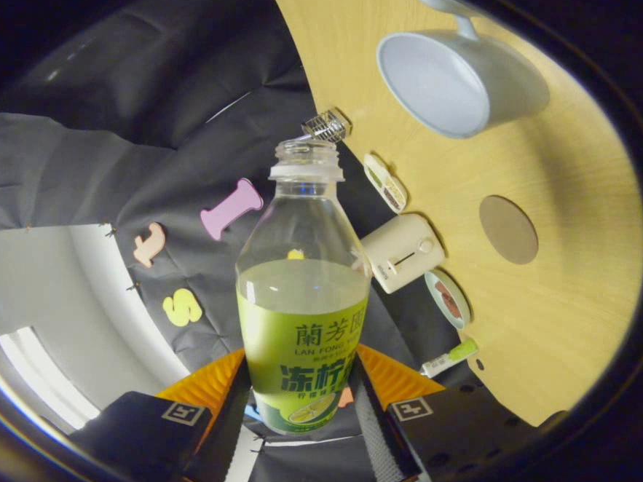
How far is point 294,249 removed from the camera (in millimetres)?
85

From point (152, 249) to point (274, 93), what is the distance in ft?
3.318

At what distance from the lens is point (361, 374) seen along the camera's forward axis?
9.5 centimetres

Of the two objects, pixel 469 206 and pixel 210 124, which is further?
pixel 210 124

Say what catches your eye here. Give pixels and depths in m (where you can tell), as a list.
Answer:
- small plate [448,297]
- green-capped tube [450,358]: 0.489 m
- cream toaster-like box [402,253]: 0.460 m
- bottle [301,303]: 0.081 m
- wooden table [556,288]
- divided dish [385,182]

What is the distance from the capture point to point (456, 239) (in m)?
0.459

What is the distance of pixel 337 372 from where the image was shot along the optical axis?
94 mm

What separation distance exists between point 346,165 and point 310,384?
791mm

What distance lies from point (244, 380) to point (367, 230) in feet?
2.320

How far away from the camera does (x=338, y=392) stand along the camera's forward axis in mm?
101

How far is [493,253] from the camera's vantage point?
312 mm

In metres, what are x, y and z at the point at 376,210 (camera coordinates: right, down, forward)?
(0.182, -0.115, 0.762)

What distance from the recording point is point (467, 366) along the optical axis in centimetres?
66.4

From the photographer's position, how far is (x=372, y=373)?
0.094m

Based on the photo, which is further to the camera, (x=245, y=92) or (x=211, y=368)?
(x=245, y=92)

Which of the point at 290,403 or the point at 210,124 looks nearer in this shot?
the point at 290,403

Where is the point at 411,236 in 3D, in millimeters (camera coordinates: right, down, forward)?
(185, -12, 461)

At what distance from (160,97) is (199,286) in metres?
0.963
